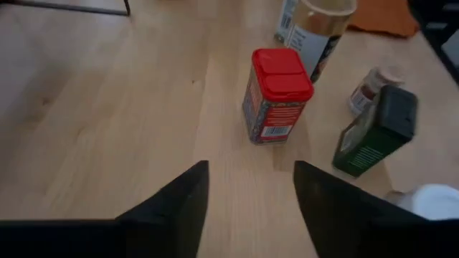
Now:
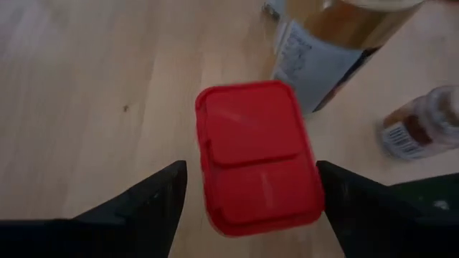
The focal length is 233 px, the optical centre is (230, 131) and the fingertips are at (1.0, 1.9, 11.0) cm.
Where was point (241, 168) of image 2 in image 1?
[275, 75]
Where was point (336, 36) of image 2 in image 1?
[317, 30]
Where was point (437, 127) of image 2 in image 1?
[376, 85]
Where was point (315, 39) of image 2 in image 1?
[307, 32]
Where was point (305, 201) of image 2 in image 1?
[304, 88]
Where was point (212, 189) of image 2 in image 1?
[263, 81]
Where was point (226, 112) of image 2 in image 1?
[268, 55]
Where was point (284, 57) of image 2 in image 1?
[291, 46]
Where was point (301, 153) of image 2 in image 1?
[302, 72]
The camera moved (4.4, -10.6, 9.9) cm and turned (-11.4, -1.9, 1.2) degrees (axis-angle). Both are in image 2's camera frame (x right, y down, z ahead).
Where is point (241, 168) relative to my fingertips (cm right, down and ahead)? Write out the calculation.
Same point in image 1: (275, 75)
Lens distortion: small
Without the rotation = (275, 75) rotated by (11.4, 1.9, -1.2) degrees = (285, 21)
Parallax in y = 21 - 168 = -147 px
Pixels from centre = 21 - 131 = -110 px
Depth = (focal length * move down - pixels from centre * move ahead) / parallax = (233 * (-10.6) - (-110) * 9.9) / (-147) = (-2469.8 - (-1089)) / (-147) = -1380.8 / (-147) = 9.4 cm
Right of the camera = (x - centre x) * depth / focal length = (241 - 230) * 9.4 / 233 = 0.4 cm
Down from the camera = (y - centre y) * depth / focal length = (168 - 131) * 9.4 / 233 = 1.5 cm
Offset = (right, down, depth) - fingertips = (0.4, 1.5, 9.4) - (1.0, 1.9, 11.0) = (-0.6, -0.4, -1.6) cm
Would closing now pinch that exact spot? yes
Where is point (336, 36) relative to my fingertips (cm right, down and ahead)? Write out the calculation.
Same point in image 1: (317, 30)
Lens distortion: small
Without the rotation = (317, 30) rotated by (11.4, 1.9, -1.2) degrees = (334, -35)
Parallax in y = -35 - 36 = -71 px
Pixels from centre = -35 - 131 = -166 px
Depth = (focal length * move down - pixels from centre * move ahead) / parallax = (233 * (-10.6) - (-166) * 9.9) / (-71) = (-2469.8 - (-1643.4)) / (-71) = -826.4 / (-71) = 11.6 cm
Right of the camera = (x - centre x) * depth / focal length = (336 - 230) * 11.6 / 233 = 5.3 cm
Down from the camera = (y - centre y) * depth / focal length = (36 - 131) * 11.6 / 233 = -4.7 cm
Offset = (right, down, depth) - fingertips = (5.3, -4.7, 11.6) - (1.0, 1.9, 11.0) = (4.3, -6.6, 0.6) cm
Would closing now pinch that exact spot? no
